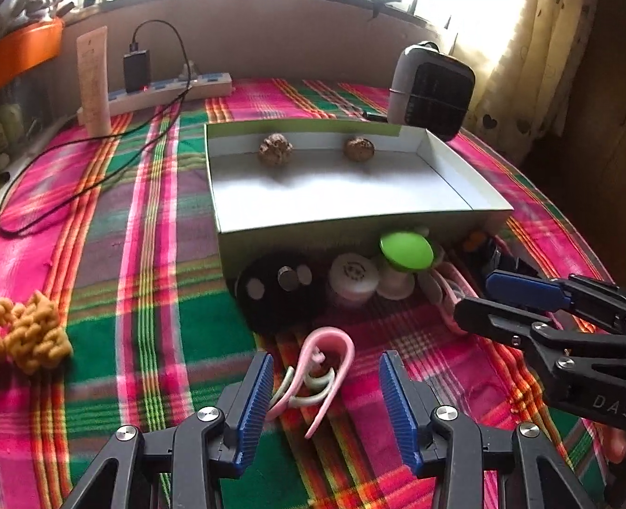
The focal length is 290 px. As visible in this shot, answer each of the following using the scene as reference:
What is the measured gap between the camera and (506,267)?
0.180 m

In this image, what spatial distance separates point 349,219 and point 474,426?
0.115 m

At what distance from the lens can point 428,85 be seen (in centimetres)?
30.2

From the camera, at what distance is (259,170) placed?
0.234 metres

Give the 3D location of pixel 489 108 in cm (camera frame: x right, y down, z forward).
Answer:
(50.1, -44.4, 64.5)

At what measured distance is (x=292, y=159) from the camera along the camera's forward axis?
0.836 ft

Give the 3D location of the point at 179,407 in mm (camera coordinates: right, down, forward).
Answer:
(-61, 67, 106)

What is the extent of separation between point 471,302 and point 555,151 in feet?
3.585

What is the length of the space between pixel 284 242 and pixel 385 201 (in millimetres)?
118

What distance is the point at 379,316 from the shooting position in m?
0.155

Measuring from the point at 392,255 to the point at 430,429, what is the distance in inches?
3.78

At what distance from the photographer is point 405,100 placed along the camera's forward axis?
1.050 feet

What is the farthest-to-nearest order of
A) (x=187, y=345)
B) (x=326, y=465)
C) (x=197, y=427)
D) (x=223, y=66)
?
(x=223, y=66)
(x=187, y=345)
(x=326, y=465)
(x=197, y=427)

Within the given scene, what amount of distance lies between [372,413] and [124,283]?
0.504 feet

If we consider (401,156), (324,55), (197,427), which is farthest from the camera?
(324,55)

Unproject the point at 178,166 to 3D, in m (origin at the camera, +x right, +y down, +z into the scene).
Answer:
(-0.119, -0.080, 0.228)

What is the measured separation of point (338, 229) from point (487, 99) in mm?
816

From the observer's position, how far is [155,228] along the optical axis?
176mm

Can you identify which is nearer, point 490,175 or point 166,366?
point 166,366

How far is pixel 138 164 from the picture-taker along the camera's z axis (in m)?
0.228

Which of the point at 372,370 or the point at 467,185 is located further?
the point at 467,185

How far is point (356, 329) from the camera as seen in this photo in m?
0.148

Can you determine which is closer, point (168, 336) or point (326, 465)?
point (326, 465)
